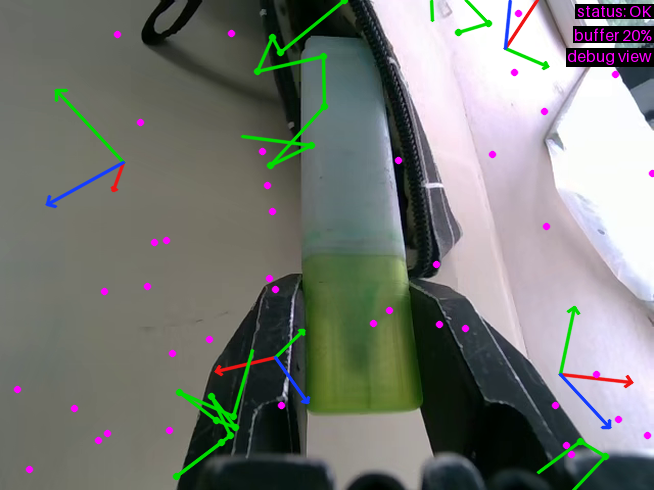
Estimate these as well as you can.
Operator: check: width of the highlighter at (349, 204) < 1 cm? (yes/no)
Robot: No
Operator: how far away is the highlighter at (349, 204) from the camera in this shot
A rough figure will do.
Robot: Approximately 10 cm
